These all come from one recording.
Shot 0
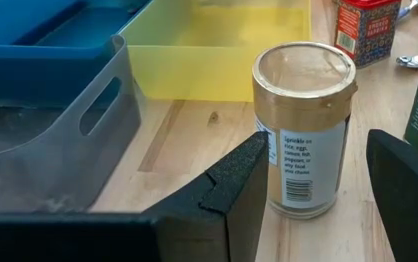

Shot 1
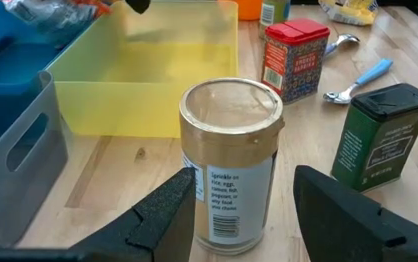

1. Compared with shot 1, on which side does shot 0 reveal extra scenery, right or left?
Left
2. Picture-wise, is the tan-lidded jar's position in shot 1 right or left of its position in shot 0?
Left
